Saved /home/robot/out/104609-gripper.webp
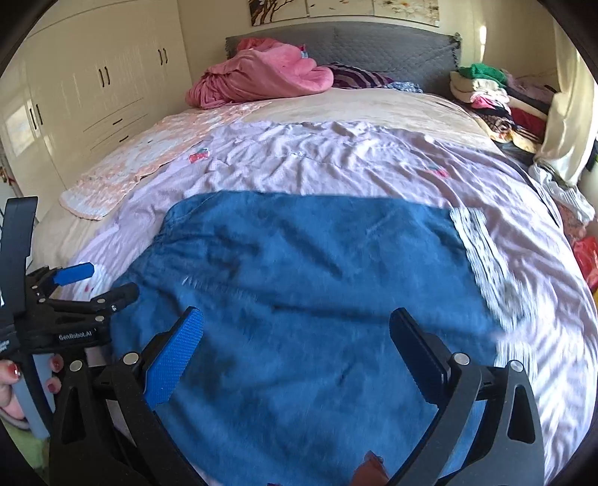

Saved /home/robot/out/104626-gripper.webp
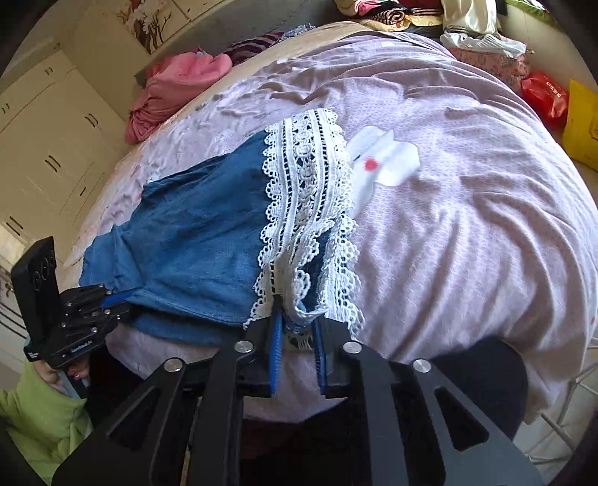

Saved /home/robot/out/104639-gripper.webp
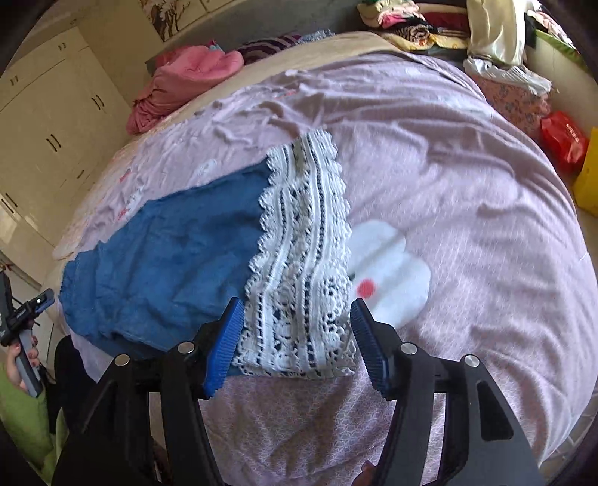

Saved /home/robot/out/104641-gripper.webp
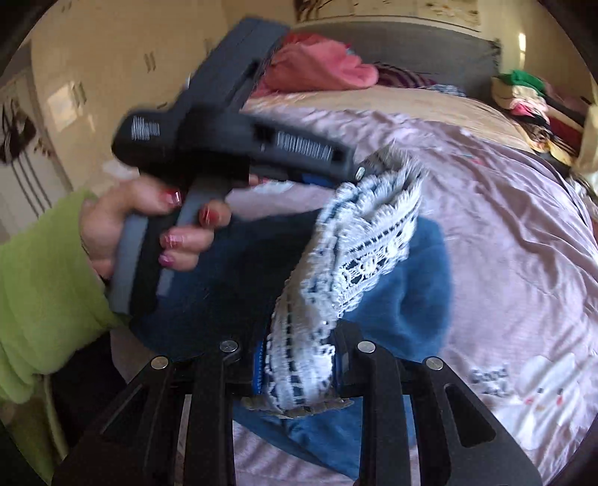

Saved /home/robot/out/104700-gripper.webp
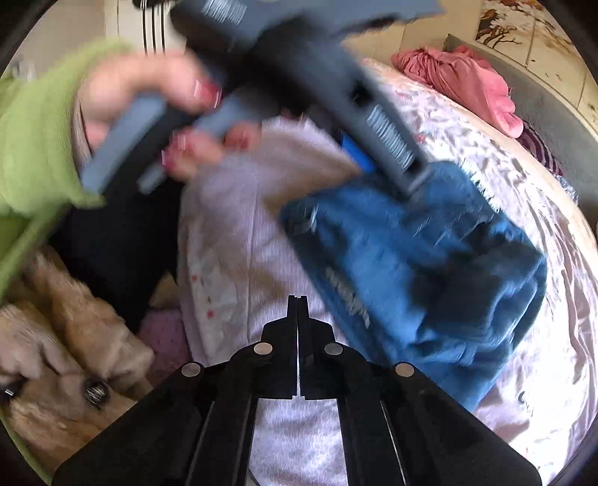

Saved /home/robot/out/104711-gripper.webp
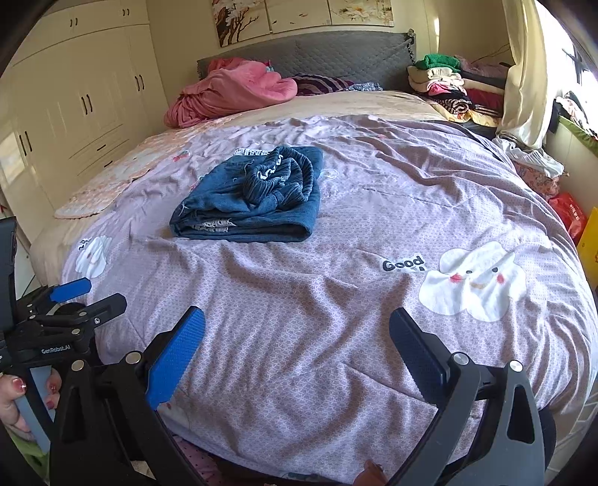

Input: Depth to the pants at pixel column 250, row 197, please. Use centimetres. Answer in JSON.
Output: {"value_cm": 25.2}
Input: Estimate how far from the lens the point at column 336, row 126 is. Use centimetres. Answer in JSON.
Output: {"value_cm": 59.6}
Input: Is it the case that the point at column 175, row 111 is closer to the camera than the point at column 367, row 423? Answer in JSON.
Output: {"value": false}
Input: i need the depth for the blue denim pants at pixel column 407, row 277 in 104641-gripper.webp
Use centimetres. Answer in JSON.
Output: {"value_cm": 17.0}
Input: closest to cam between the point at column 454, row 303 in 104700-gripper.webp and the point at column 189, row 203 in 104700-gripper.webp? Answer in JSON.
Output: {"value": "point at column 454, row 303 in 104700-gripper.webp"}
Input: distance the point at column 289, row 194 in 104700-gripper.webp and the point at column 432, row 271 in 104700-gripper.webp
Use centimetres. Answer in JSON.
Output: {"value_cm": 12.9}
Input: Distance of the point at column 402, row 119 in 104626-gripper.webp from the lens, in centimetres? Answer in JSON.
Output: {"value_cm": 18.6}
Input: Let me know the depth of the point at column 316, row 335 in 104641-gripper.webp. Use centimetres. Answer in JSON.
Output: {"value_cm": 8.1}
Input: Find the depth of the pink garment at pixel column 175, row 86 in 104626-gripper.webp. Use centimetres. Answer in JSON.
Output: {"value_cm": 98.2}
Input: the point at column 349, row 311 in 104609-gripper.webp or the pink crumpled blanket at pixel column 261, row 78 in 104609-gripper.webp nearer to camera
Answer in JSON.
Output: {"value": "point at column 349, row 311 in 104609-gripper.webp"}
